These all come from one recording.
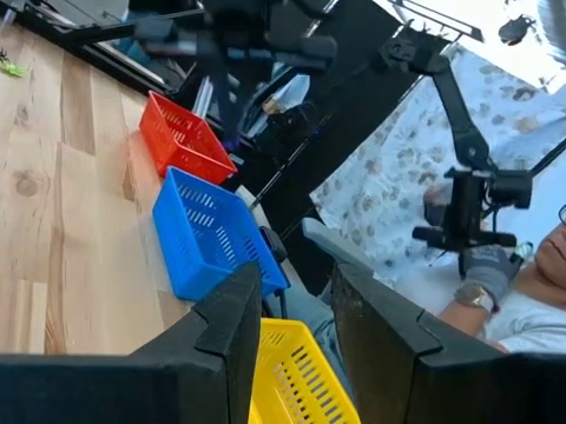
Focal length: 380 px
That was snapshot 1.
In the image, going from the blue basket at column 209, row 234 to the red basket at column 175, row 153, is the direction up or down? up
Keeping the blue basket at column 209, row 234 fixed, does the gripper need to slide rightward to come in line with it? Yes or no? no
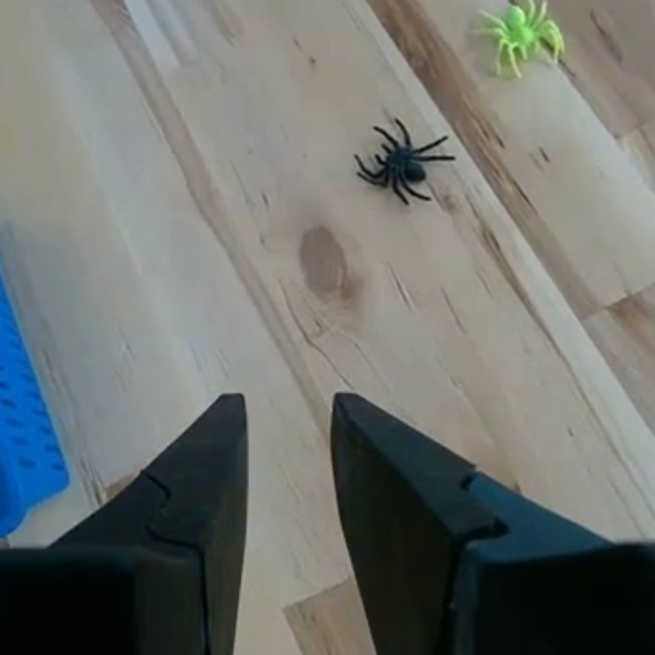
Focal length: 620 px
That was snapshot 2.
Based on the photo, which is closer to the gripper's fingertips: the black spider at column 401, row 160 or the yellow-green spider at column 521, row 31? the black spider
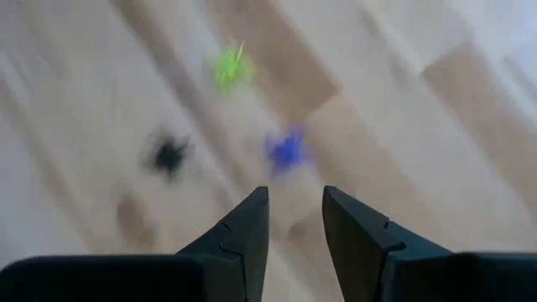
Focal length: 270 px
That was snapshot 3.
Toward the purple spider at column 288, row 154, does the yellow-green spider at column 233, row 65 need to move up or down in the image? down
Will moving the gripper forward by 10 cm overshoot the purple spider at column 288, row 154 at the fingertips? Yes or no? yes
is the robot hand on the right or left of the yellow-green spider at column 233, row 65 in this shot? right
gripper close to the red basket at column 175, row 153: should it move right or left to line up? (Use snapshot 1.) left
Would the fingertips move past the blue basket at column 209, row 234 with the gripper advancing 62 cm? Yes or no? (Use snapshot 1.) yes
